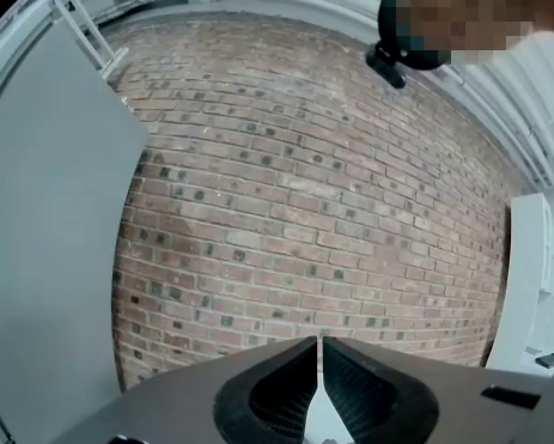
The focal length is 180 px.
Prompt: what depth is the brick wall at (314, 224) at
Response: I'd say 623 mm.

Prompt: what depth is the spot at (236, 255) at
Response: I'd say 599 mm.

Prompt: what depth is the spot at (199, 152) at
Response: I'd say 648 mm.

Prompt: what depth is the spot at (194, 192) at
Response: I'd say 626 mm.

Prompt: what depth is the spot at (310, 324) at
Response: I'd say 568 mm.

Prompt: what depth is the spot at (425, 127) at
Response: I'd say 728 mm.

